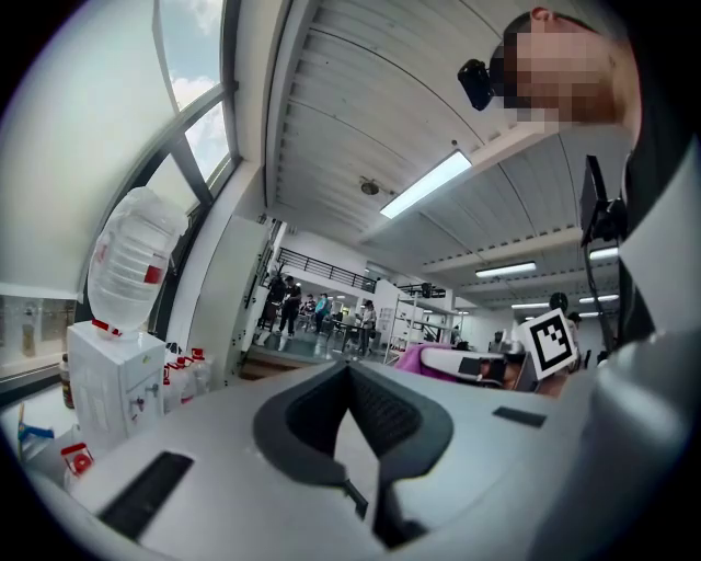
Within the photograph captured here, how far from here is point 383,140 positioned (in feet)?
4.54

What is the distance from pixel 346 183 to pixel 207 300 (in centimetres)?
220.5

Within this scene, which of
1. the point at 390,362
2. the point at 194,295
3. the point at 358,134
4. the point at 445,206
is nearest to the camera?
the point at 194,295

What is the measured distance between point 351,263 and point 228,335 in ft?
11.85

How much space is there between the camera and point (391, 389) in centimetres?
7.0

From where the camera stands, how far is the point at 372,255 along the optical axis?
3541 mm

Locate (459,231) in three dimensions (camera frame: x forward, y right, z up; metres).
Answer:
(2.442, 1.893, 0.848)

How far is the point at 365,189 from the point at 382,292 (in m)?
3.24

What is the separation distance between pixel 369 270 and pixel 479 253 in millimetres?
2668

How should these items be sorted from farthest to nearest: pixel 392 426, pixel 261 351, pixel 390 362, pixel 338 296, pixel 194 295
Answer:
pixel 338 296, pixel 390 362, pixel 261 351, pixel 194 295, pixel 392 426

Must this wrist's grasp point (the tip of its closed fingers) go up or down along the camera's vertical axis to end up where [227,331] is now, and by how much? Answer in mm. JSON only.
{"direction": "down", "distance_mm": 419}

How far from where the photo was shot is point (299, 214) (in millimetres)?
2988

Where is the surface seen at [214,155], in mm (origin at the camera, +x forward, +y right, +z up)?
(1129, -1333, 1263)

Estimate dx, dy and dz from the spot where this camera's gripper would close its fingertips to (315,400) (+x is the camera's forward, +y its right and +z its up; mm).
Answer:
(-38, -24, -6)

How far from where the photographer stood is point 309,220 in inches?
119.43

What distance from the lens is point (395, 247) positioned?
11.817 ft

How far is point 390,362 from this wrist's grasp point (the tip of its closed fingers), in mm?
3790

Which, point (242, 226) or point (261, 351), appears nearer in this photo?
point (242, 226)

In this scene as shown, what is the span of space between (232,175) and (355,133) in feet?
4.73

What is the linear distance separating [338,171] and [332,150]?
322mm

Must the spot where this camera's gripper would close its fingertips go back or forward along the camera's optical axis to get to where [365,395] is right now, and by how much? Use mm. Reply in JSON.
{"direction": "back", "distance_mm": 25}

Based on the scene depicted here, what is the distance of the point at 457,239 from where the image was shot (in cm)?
261.9

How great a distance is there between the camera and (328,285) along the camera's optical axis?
4.28m

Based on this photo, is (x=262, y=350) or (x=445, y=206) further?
(x=262, y=350)

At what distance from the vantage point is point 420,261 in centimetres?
397.1

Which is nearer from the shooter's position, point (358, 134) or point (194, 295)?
point (194, 295)

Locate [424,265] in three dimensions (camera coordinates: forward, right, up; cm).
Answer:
(405.2, 197.9, 41.0)
